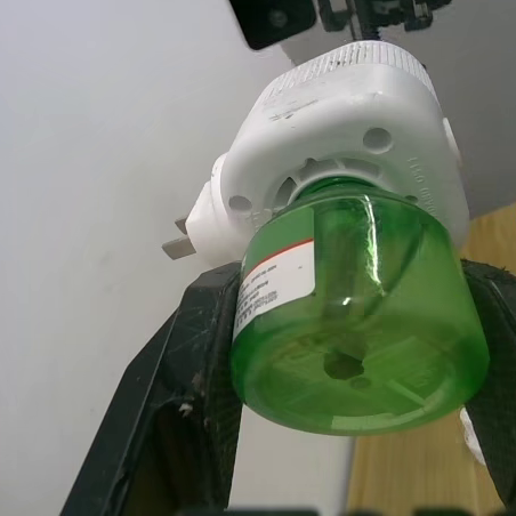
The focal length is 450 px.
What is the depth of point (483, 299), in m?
0.076
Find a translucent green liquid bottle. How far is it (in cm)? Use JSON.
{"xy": [359, 333], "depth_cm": 6.4}
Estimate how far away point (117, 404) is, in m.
0.061
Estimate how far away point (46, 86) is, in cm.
27.9
